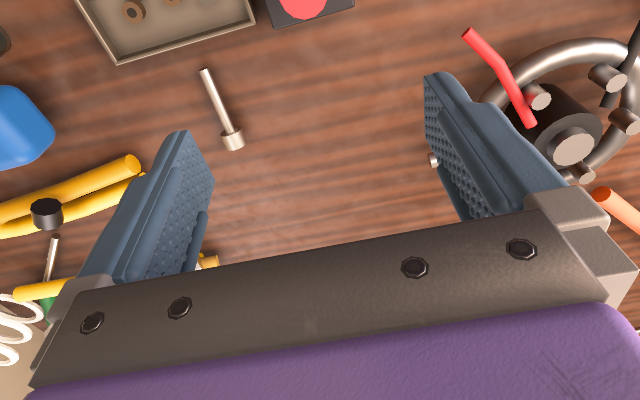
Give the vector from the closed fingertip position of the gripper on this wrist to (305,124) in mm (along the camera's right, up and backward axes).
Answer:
(-20, 98, -450)

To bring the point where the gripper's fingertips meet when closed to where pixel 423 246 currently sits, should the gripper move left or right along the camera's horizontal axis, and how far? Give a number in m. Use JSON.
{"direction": "right", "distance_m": 0.023}

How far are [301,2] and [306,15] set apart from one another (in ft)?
0.04

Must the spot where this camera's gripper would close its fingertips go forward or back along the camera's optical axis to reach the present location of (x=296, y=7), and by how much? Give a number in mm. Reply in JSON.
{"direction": "forward", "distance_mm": 198}

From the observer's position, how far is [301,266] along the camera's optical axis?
0.220ft

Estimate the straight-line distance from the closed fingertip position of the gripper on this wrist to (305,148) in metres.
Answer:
0.49

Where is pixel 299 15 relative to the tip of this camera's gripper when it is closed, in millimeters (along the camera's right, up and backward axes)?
(-16, 154, -203)

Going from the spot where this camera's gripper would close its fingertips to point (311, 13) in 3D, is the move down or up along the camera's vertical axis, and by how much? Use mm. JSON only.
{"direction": "up", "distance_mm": 156}

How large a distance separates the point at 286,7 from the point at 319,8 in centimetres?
3.2

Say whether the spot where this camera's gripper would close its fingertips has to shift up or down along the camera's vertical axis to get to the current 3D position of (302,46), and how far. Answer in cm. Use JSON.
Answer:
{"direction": "up", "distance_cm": 19.4}

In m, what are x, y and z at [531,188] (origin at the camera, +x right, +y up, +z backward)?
(0.048, 0.003, -0.081)

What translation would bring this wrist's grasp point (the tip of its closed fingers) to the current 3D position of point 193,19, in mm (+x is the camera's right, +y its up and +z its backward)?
(-166, 215, -331)

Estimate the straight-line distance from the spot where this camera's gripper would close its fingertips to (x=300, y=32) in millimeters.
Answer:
411

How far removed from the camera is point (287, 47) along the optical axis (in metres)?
0.52

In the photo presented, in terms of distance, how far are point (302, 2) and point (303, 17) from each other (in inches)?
0.53

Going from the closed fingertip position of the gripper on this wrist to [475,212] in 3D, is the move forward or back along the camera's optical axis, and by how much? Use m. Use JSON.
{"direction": "back", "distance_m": 0.044}

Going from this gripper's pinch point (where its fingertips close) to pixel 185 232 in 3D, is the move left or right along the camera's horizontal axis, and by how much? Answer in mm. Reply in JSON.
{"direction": "left", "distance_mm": 43}

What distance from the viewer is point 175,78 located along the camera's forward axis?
539 mm

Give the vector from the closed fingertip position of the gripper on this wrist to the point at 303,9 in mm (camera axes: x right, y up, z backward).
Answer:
(-12, 158, -199)

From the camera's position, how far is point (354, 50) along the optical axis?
1.723 feet
